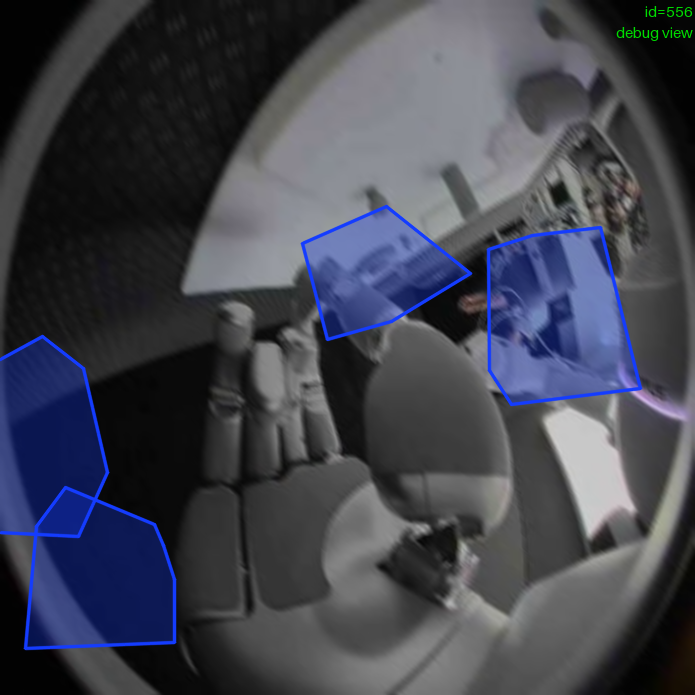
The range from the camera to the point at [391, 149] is 82 millimeters.
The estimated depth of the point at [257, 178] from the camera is 76 millimeters.
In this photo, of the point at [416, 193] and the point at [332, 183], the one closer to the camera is the point at [332, 183].
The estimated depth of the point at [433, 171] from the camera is 112 millimeters.
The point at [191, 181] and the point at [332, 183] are 71 millimeters apart.
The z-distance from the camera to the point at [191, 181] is 62 millimeters.
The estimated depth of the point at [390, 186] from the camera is 113 millimeters.
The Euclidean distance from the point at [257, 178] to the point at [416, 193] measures 125 millimeters.
